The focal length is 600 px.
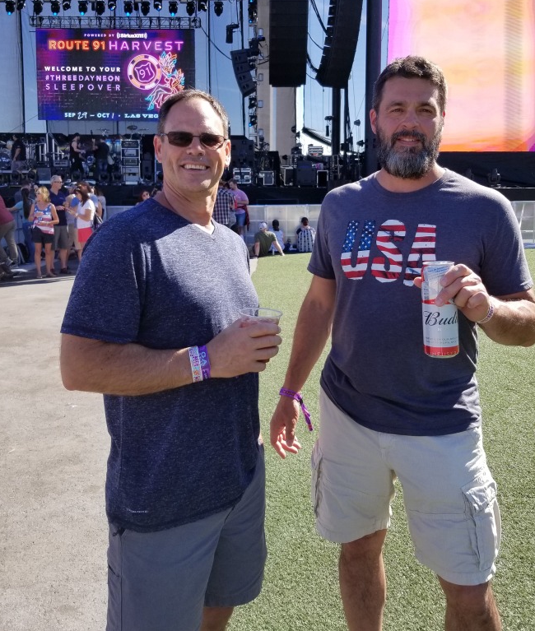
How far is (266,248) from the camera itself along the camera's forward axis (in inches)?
585

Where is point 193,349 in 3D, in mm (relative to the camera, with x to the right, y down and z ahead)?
(-183, 84, 1496)

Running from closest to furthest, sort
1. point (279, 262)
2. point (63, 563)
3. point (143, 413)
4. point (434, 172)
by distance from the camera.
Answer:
point (143, 413) → point (434, 172) → point (63, 563) → point (279, 262)

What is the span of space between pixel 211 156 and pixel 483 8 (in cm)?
1955

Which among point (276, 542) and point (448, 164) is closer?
point (276, 542)

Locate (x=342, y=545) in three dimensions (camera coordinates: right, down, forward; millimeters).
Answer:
(259, 790, 2069)

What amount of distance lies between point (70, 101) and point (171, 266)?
23892 millimetres

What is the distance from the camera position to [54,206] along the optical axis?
1139 centimetres

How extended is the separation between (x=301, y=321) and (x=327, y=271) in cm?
22

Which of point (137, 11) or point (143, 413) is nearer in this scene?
point (143, 413)

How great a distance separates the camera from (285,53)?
641 inches

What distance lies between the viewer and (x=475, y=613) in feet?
5.65

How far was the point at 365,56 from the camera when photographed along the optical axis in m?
19.1

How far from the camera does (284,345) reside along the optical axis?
20.9 feet

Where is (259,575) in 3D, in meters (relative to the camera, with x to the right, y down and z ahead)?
(-0.02, 0.78, 1.81)

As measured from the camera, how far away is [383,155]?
1.99m

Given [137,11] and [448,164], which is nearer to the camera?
[448,164]

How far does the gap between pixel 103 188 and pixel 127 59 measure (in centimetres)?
685

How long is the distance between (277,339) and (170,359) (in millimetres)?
277

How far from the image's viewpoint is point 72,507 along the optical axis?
3.14 m

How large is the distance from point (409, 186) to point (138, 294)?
1.00 meters

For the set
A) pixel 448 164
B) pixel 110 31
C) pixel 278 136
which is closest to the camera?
pixel 448 164

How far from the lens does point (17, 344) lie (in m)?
6.48
